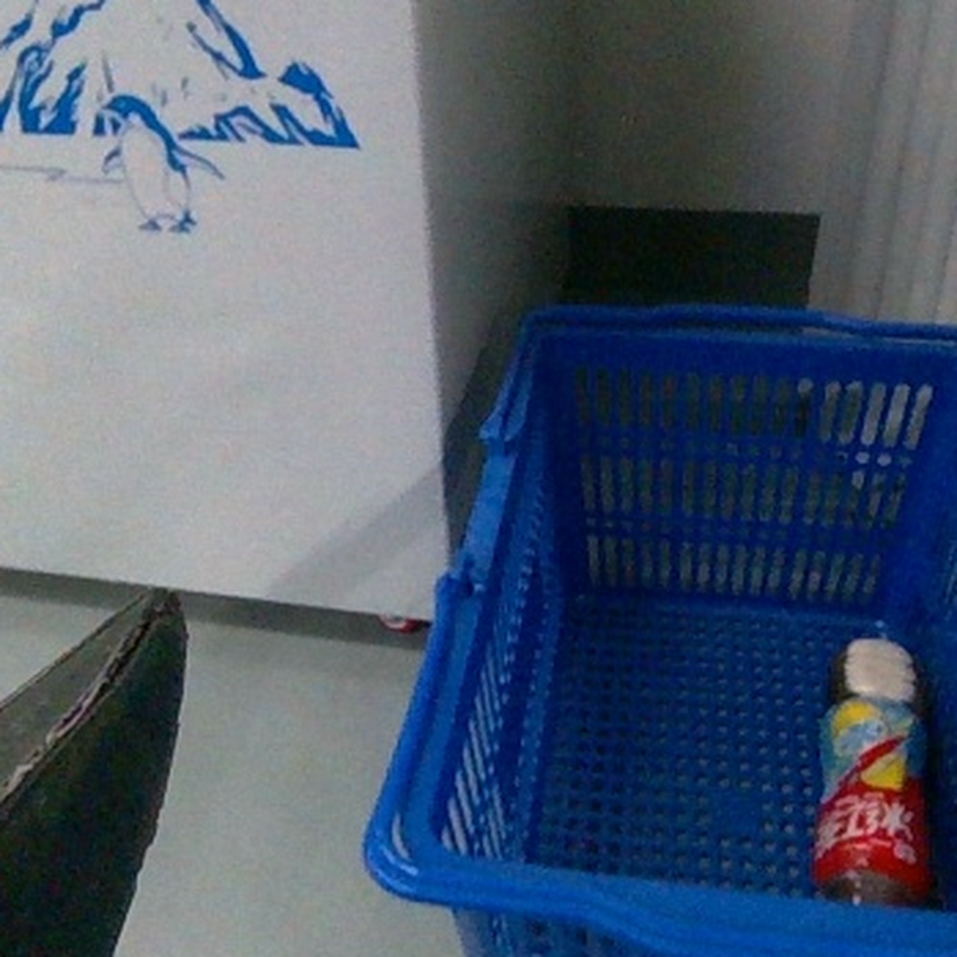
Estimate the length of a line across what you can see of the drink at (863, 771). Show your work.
Real size ≈ 5.4 cm
Endpoints: (826, 771), (922, 771)
Size in pixels = 922 − 826 = 96 px
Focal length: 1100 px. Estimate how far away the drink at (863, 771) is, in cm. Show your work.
Depth = focal length × real size / size in pixels = 1100 × 5.4 / 96 = 61.9 cm
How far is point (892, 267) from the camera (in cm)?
98.9
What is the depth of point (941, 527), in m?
0.665
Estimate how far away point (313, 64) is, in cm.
55.1
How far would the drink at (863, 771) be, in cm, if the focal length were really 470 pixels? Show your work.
Depth = focal length × real size / size in pixels = 470 × 5.4 / 96 = 26.4 cm
